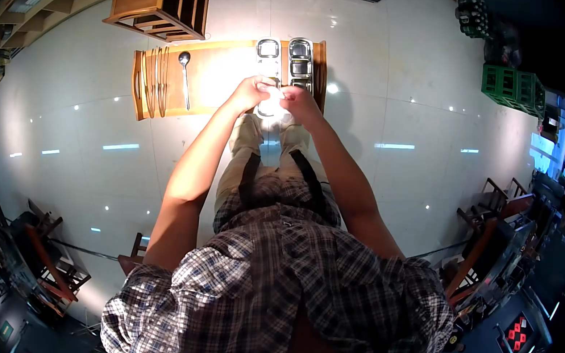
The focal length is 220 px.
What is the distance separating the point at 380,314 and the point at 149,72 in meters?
0.862

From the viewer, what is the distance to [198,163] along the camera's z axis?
37.0cm

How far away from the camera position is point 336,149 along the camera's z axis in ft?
1.437

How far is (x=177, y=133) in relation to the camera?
1.336m

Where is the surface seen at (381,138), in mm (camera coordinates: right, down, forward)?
(710, -264, 1464)

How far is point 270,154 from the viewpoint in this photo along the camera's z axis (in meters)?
1.435

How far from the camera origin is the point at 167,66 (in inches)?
24.18

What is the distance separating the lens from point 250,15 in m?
1.068

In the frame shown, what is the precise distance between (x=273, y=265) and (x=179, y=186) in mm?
221

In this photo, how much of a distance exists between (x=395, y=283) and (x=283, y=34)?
1420 mm

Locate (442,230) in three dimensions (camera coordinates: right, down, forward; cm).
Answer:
(196.8, 67.2, 214.1)

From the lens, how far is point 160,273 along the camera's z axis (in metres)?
0.201

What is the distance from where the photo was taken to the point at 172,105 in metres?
0.680

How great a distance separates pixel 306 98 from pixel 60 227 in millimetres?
3018

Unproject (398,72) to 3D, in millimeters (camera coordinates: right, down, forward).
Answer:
(842, -717, 1297)

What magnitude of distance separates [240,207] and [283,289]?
27.0cm

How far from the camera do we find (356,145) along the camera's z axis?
1447 mm
